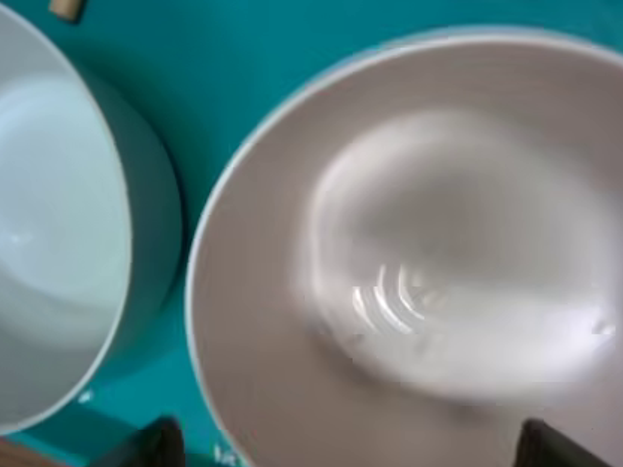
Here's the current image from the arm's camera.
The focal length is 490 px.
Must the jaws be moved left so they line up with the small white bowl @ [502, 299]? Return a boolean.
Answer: false
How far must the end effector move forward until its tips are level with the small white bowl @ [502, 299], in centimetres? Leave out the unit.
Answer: 5.0
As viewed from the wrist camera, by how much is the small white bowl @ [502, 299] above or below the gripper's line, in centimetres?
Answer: 0.6 up
